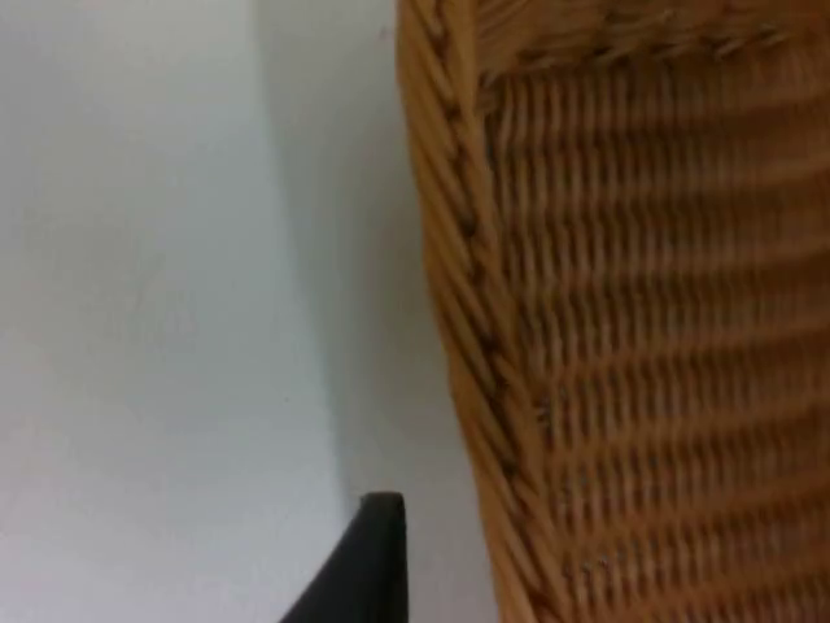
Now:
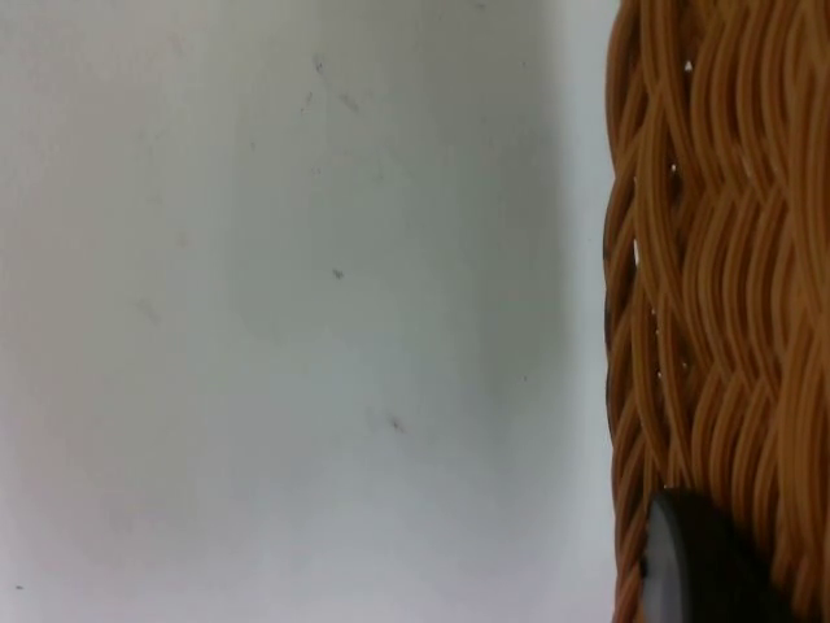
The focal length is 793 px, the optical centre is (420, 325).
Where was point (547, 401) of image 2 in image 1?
out of view
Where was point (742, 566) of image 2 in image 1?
on the gripper
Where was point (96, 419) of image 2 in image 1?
[431, 558]
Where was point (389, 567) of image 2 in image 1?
out of view
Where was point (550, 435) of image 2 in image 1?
out of view
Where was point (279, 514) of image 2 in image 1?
out of view
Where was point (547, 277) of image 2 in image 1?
out of view
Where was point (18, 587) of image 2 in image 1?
out of view
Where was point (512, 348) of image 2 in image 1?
out of view
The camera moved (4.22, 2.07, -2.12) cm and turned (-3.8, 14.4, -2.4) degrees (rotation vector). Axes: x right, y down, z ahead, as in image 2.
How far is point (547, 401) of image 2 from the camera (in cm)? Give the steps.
Match in image 1: out of view, so can't triangulate
Estimated depth: about 33.4 cm
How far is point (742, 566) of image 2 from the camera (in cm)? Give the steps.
Match in image 1: it moves with the camera, so can't triangulate
Estimated depth: about 11.6 cm
